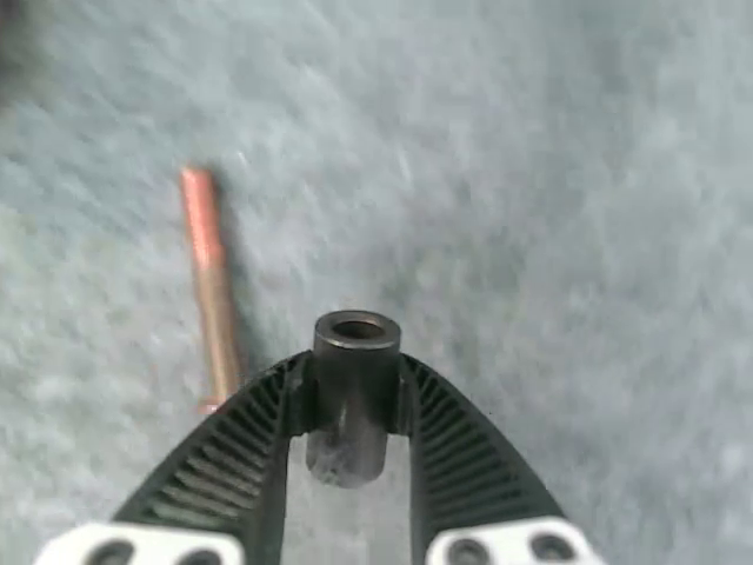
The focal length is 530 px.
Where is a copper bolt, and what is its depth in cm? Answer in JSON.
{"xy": [197, 187], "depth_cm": 15.7}
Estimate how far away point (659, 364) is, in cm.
17.7
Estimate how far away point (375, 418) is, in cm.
10.9
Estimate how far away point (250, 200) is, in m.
0.16
